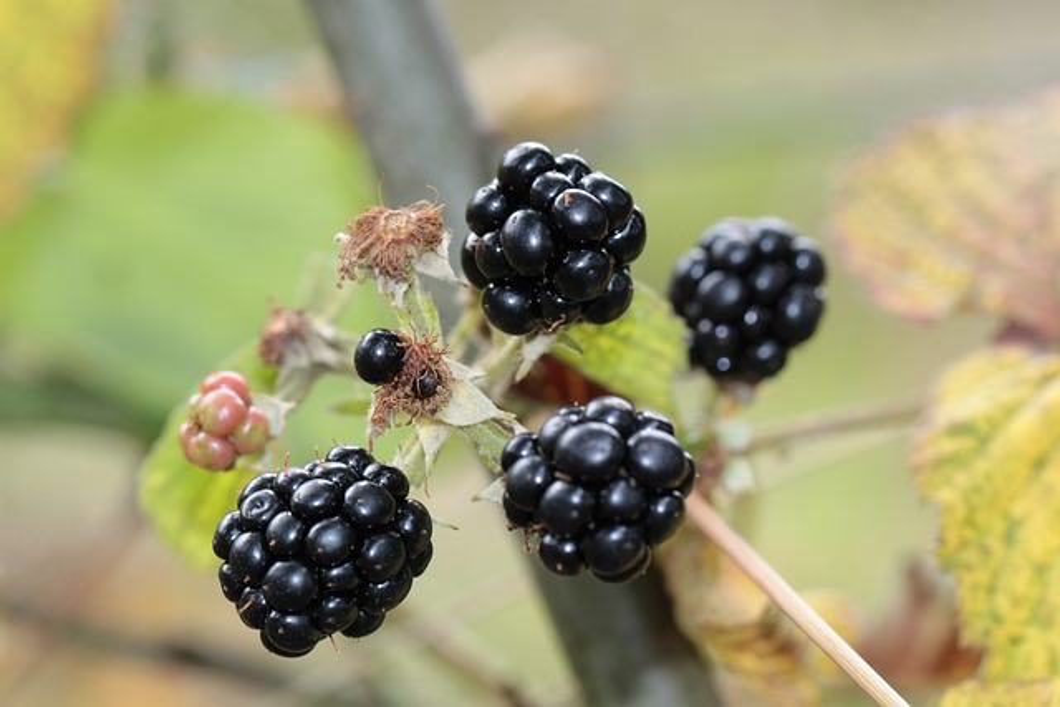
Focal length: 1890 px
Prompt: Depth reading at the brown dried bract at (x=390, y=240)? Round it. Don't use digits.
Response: eighteen centimetres

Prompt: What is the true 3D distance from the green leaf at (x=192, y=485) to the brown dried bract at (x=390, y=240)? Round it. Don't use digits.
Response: five centimetres

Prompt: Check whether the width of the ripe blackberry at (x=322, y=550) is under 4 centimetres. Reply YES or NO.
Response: YES

